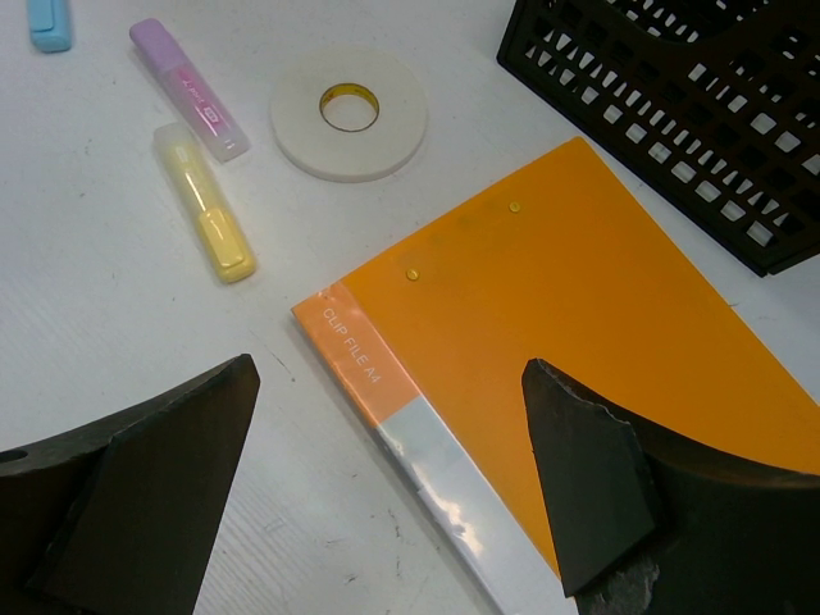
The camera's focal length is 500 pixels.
- With a barrier placed midway between the purple highlighter at (x=167, y=60) and the tape roll, which side of it in the image, left or right, would the arm reach to grab the purple highlighter at (x=167, y=60)?
(A) right
(B) left
- (B) left
- If something is placed just right of the tape roll in the picture, is it on the side of the tape roll that faces the purple highlighter at (x=167, y=60)?
(A) yes
(B) no
- (B) no
